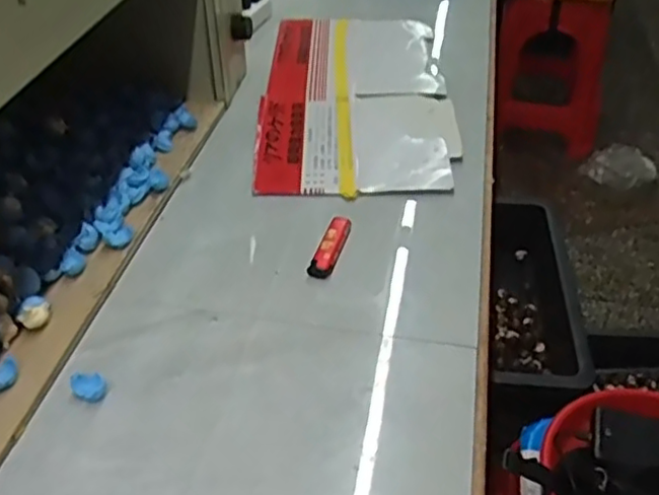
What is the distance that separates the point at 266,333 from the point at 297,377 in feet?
0.171

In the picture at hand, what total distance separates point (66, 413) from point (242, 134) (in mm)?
371

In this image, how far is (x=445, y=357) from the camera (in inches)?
21.22

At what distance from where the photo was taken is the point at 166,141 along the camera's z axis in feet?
2.377

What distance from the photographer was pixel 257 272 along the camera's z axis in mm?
607

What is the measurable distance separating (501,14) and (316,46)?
1.177 metres

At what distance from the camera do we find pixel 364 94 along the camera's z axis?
820 millimetres

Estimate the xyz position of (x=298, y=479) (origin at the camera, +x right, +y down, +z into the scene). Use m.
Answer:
(-0.021, 0.155, 0.461)

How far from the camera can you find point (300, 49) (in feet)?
2.991

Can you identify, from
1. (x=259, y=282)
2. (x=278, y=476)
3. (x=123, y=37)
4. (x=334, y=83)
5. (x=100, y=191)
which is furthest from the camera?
(x=334, y=83)

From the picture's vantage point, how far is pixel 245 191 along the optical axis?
69.2cm

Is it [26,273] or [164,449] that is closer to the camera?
[164,449]

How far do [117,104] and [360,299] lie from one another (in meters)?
0.393

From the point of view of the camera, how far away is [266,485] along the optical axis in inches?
17.93

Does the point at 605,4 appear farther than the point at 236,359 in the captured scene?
Yes

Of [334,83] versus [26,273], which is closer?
[26,273]

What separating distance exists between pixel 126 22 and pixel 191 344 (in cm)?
38.8

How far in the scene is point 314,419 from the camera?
494 millimetres

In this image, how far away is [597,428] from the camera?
2.521 feet

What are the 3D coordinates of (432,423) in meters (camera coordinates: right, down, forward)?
(0.074, 0.126, 0.494)

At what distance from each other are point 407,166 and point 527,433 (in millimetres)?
368

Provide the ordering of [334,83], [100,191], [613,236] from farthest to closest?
[613,236] > [334,83] > [100,191]

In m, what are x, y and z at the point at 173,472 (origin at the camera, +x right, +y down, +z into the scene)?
(-0.104, 0.150, 0.461)
